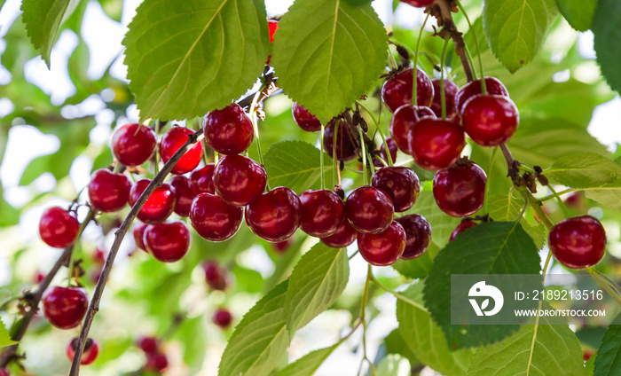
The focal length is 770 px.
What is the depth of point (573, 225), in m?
0.271
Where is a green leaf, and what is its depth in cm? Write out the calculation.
Pixel: (478, 261)
Edge pixels: (443, 330), (513, 222)
Span in pixels = sqrt((513 - 443)^2 + (330 - 222)^2) = 129 px
True span: about 4.3 cm
Distance = focal length * true span / span in pixels = 770 * 4.3 / 129 = 25.7 cm
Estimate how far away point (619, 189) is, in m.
0.290
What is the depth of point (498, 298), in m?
0.260
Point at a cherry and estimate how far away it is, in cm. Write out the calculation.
Pixel: (578, 241)
Edge pixels: (548, 244), (606, 240)
Span in pixels = sqrt((606 - 548)^2 + (244 - 240)^2) = 58 px
True span: about 2.0 cm
Distance = focal length * true span / span in pixels = 770 * 2.0 / 58 = 26.6 cm
